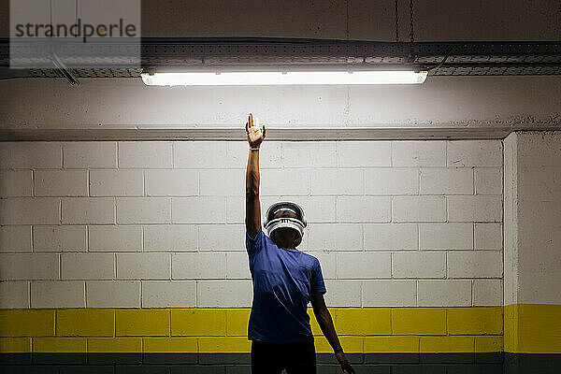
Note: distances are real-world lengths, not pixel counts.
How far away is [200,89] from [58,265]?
6.55 feet

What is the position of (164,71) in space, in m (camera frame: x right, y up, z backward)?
(-0.84, 0.84, -5.85)

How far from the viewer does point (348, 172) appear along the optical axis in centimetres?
712

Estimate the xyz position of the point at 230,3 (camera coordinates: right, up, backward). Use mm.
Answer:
(-413, 1518, -6676)

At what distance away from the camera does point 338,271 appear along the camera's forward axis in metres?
7.08

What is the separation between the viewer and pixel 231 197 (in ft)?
23.3

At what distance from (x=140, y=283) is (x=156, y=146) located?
3.99 feet

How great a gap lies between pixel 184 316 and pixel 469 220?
8.67ft

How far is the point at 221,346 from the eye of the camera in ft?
23.0

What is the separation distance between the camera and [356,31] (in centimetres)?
667

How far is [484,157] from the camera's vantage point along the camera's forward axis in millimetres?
7145

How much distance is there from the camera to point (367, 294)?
7070 millimetres

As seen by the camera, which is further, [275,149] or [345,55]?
[275,149]

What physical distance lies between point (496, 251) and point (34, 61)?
416cm

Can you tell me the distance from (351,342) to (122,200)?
235 cm

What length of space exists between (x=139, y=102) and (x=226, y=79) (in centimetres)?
115

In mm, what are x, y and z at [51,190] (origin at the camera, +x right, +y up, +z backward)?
(-2019, -29, -7137)

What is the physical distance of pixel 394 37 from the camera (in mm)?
6652

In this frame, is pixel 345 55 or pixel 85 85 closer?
pixel 345 55

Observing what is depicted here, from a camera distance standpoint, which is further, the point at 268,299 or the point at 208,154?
the point at 208,154

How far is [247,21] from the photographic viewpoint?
6656mm
